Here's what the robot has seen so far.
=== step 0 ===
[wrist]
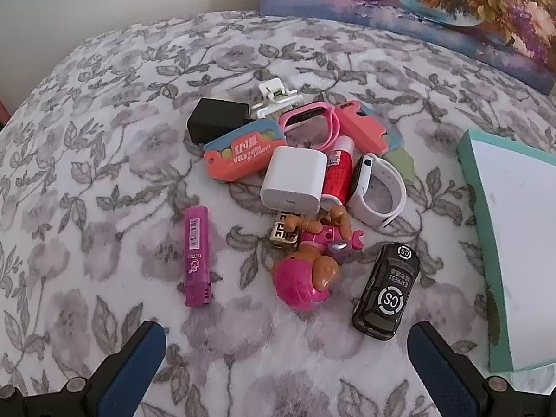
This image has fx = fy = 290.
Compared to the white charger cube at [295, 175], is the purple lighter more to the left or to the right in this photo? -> Left.
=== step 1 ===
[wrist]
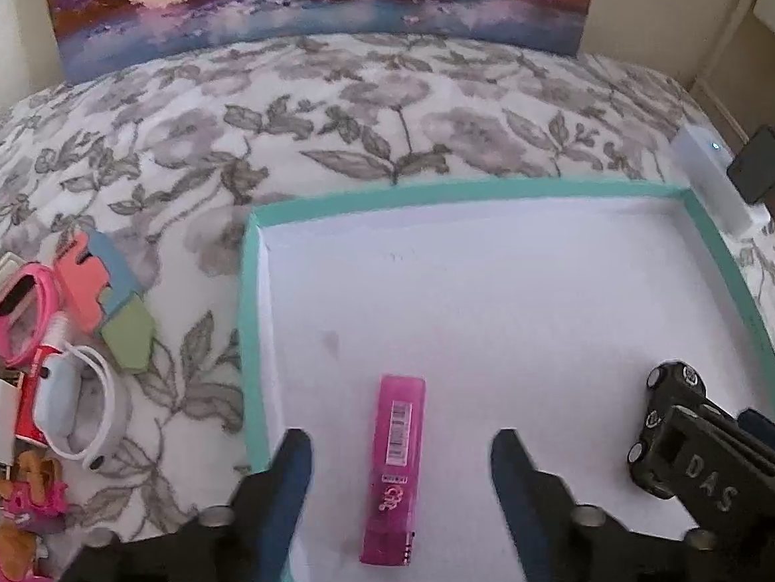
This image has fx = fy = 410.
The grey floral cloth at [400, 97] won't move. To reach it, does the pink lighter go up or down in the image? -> Up.
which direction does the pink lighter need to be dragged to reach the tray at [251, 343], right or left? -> Left.
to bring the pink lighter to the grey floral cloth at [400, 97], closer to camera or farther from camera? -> Farther.
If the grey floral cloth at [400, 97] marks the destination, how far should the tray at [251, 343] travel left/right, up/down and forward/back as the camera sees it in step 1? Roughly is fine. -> Right: 63 mm, up: 186 mm, forward: 116 mm.
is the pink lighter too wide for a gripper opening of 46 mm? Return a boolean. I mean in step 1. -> False
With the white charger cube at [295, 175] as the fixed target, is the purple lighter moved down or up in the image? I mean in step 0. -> Up.
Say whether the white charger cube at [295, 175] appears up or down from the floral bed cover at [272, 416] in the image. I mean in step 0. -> Up.
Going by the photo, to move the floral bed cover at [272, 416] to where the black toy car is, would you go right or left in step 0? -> Right.
